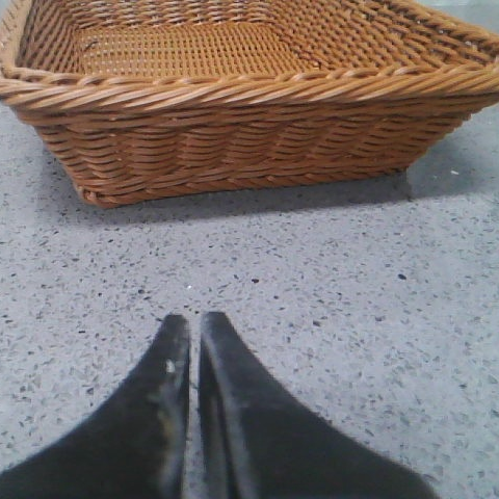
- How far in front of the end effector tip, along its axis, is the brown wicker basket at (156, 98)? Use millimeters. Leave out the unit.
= 90
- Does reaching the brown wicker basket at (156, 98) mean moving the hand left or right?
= left
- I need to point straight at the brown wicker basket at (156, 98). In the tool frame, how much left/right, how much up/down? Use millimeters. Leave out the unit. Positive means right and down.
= (-11, -51)
